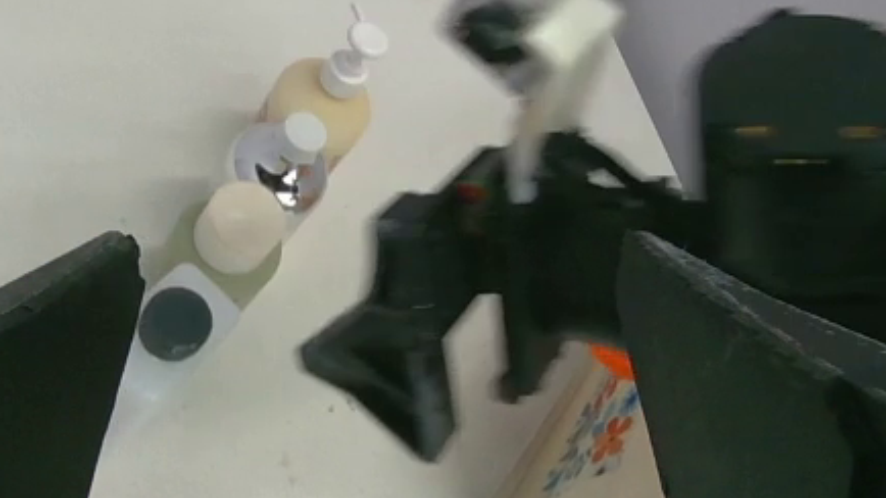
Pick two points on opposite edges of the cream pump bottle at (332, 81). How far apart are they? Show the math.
Real size ≈ 6.4 cm
Opposite edges: (300, 59), (371, 108)
Size in the image = √((371 − 300)² + (108 − 59)²) = 86 px
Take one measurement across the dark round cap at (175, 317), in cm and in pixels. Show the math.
Real size ≈ 3.6 cm
Opposite edges: (175, 288), (175, 360)
Size in the image = 360 − 288 = 72 px
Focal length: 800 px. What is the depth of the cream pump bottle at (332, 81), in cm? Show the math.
Depth = focal length × real size ÷ size in the image = 800 × 6.4 ÷ 86 = 59.5 cm
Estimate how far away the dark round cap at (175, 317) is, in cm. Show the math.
Depth = focal length × real size ÷ size in the image = 800 × 3.6 ÷ 72 = 40.0 cm
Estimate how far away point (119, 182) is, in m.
0.618
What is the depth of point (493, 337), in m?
0.700
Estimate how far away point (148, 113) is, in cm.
66.1
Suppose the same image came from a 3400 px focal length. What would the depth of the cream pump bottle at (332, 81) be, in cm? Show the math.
Depth = focal length × real size ÷ size in the image = 3400 × 6.4 ÷ 86 = 253.0 cm
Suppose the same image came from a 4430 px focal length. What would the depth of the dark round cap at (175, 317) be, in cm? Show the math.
Depth = focal length × real size ÷ size in the image = 4430 × 3.6 ÷ 72 = 221.5 cm
